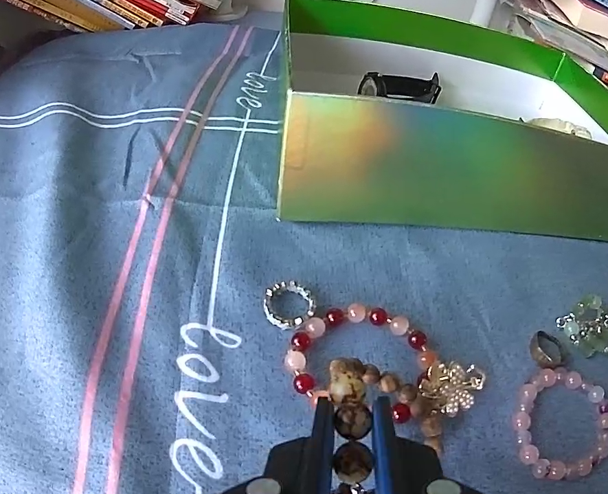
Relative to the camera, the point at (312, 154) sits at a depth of 18.7 centimetres.
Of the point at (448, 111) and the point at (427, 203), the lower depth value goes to the point at (448, 111).
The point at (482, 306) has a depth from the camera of 19.2 centimetres.
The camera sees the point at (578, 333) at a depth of 18.1 centimetres.
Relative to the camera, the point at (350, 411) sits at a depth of 11.0 centimetres.
